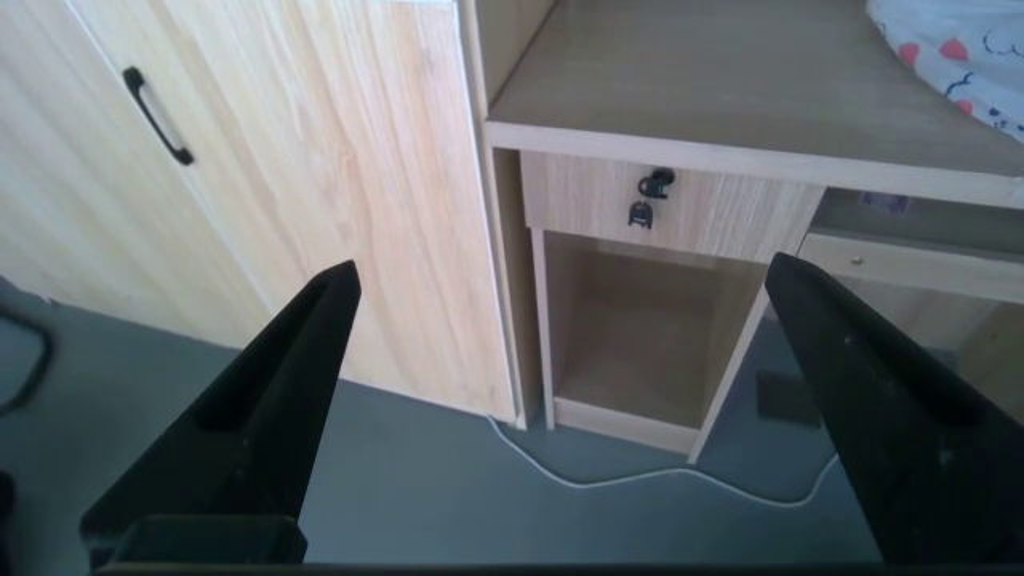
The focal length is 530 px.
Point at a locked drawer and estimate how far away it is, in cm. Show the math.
Location: (730, 216)
Endpoints: (526, 191), (807, 226)
Span in pixels = √((807 − 526)² + (226 − 191)²) = 283 px
Physical span ≈ 28.6 cm
Depth = focal length × physical span / span in pixels = 530 × 28.6 / 283 = 53.6 cm
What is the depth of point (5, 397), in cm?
105.9
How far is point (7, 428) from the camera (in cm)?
102.1
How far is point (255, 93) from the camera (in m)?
0.55
